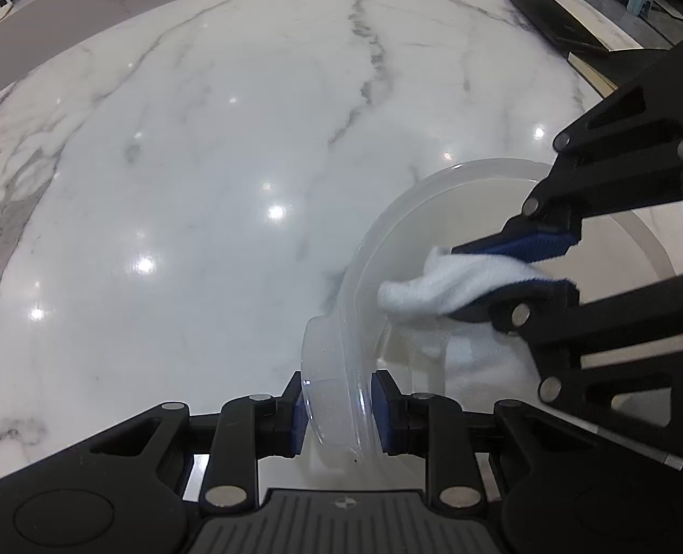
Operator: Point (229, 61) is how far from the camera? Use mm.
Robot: 306 mm, roughly.
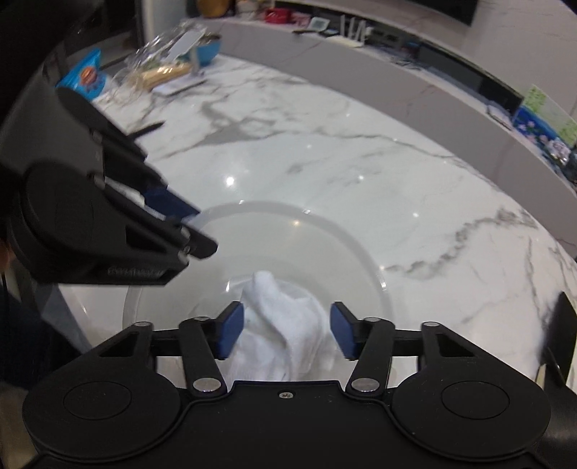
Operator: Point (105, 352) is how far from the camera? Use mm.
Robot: 63 mm, roughly.
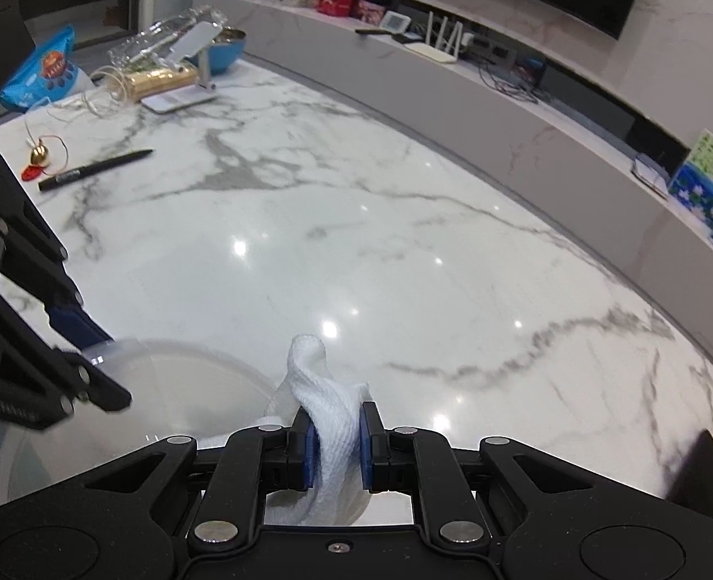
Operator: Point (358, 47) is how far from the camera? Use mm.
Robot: 1521 mm, roughly.
